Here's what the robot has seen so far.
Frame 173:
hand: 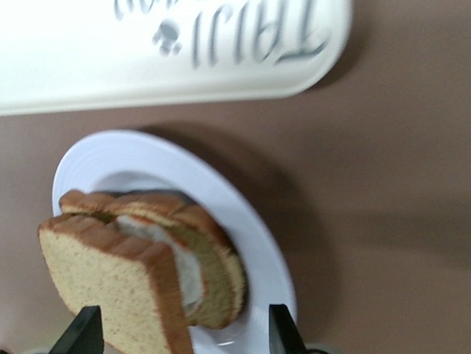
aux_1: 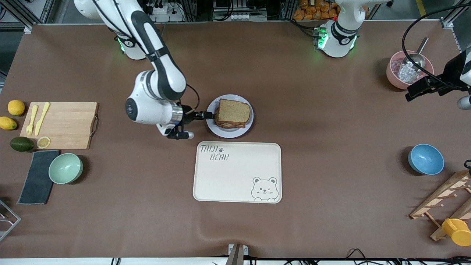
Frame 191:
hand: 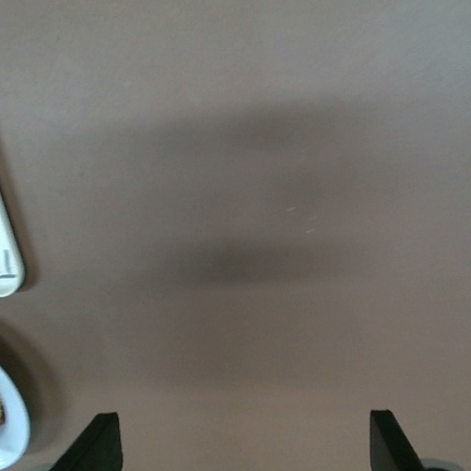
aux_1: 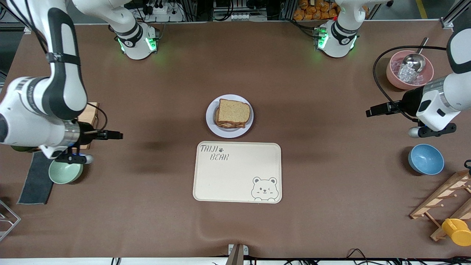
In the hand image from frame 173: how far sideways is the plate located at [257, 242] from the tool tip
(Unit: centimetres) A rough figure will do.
Around 4 centimeters right.
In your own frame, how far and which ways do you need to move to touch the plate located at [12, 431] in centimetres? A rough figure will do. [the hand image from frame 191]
Looks like 28 centimeters left, 17 centimeters down and 30 centimeters forward.
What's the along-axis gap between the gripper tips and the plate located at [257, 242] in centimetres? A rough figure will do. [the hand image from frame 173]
That'd be 5 centimeters.
